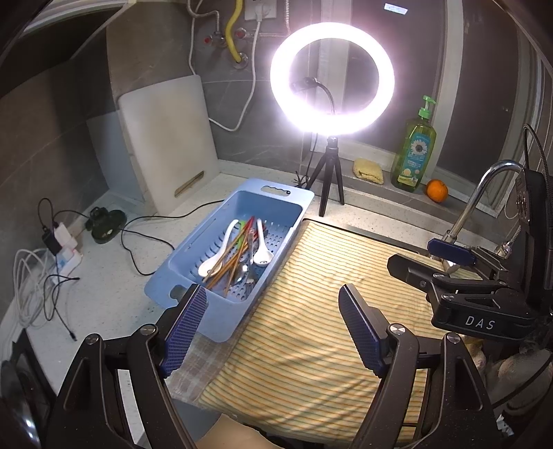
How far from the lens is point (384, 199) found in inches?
21.91

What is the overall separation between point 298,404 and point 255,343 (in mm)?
119

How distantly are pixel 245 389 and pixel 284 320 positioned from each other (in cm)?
13.0

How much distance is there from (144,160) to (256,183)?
298 mm

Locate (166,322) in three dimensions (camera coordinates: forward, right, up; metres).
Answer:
(0.080, -0.047, -0.041)

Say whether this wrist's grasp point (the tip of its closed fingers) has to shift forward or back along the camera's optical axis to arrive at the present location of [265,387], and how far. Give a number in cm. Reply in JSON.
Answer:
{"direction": "forward", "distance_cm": 11.4}

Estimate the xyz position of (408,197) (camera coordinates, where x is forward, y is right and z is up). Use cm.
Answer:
(52.0, 39.0, 9.5)

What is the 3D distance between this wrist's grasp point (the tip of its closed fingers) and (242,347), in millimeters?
228

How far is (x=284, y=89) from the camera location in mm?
358

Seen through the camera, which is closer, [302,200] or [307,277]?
[307,277]

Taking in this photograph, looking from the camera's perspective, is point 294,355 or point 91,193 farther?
point 91,193

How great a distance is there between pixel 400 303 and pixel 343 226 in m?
0.260

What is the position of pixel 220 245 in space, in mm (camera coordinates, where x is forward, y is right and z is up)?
(474, -119, -34)

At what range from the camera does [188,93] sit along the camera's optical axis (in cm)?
48.4

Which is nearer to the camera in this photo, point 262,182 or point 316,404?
point 316,404

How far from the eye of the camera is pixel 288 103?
1.255 ft

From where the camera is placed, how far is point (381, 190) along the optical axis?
0.548 metres

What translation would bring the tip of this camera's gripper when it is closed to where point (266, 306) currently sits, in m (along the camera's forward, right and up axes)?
(0.217, -0.010, -0.095)

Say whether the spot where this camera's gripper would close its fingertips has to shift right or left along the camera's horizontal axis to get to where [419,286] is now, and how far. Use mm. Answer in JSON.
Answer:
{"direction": "right", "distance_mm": 103}

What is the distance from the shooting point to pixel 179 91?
452 mm

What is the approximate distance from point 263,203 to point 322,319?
29.5 centimetres

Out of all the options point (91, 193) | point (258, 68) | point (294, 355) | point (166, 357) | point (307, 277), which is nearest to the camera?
point (166, 357)

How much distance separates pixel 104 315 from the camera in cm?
32.5

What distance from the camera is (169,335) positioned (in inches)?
2.85

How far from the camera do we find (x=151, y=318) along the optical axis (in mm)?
338

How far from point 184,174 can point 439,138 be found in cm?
79.7

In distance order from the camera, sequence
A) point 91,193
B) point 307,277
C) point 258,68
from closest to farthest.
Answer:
point 307,277, point 258,68, point 91,193
